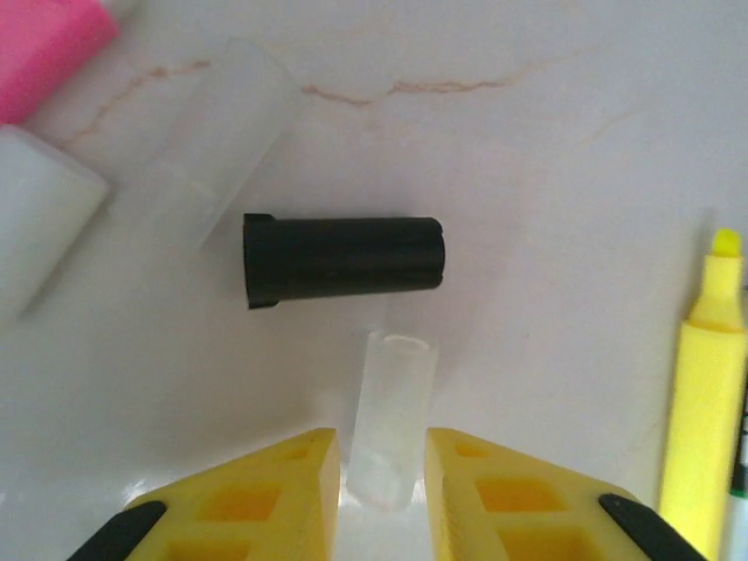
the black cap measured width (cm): 1.4
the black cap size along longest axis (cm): 3.8
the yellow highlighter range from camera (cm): 12.6
